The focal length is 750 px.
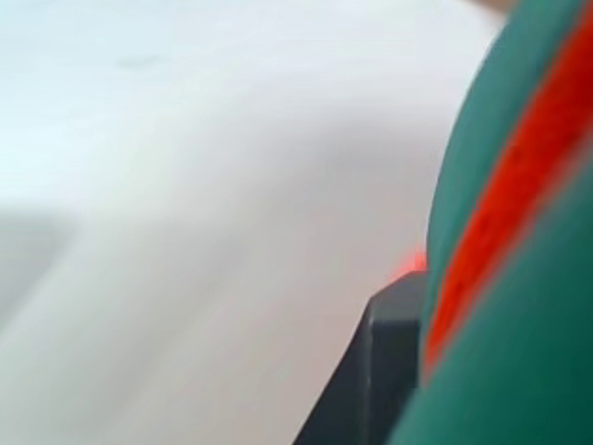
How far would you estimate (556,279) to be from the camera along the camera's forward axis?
2.42 inches

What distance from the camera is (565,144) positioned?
0.209 feet

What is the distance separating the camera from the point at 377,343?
76 millimetres

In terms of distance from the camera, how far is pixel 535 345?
0.06 meters

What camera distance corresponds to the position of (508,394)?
0.06 metres

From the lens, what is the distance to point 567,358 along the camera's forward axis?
0.06m

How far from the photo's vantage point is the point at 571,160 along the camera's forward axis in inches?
2.53

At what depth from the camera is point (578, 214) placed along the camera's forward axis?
6.3cm

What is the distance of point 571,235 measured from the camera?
0.208ft

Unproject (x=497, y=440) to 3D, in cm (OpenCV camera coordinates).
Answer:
(1.6, 1.7, 5.7)
